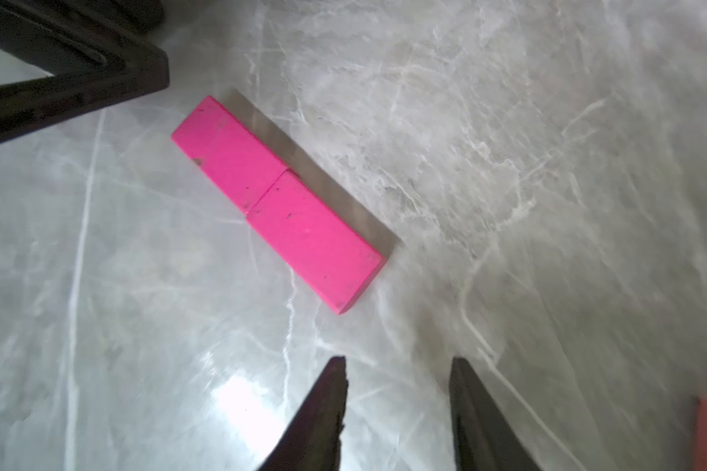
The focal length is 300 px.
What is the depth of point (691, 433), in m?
0.115
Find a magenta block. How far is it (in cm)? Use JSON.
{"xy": [322, 248], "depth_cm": 12.9}
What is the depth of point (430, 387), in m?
0.127
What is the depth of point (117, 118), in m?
0.173
